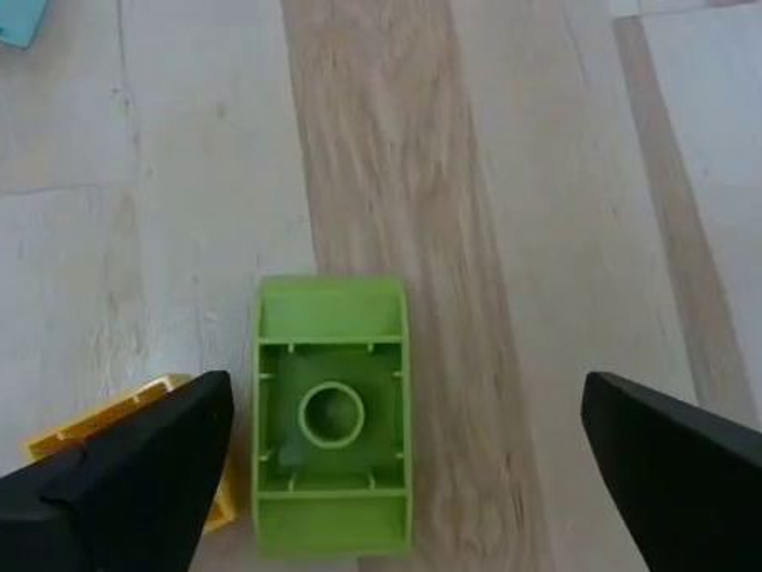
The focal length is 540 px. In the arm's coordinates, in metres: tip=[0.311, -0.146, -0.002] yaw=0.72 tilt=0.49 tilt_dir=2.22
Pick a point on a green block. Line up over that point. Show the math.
Green block: pixel (329, 437)
Going straight down, the gripper lands at: (415, 398)
Offset right in the image ~ -0.017 m
Offset up in the image ~ -0.008 m
Image right, in the arm's axes = (cos(yaw), sin(yaw)) = (cos(0.72), sin(0.72)) = (0.752, 0.659)
Image up, in the arm's axes = (-sin(yaw), cos(yaw)) = (-0.659, 0.752)
Move = offset right * image right + offset up * image up = -0.017 * (0.752, 0.659) + (-0.008) * (-0.659, 0.752) = (-0.008, -0.017) m
New position = tip + move = (0.311, -0.146) + (-0.008, -0.017) = (0.303, -0.163) m
Distance to move = sqrt((-0.008)**2 + (-0.017)**2) = 0.019 m
Lined up to begin with (within 0.02 m)? 0.019 < 0.02, so yes
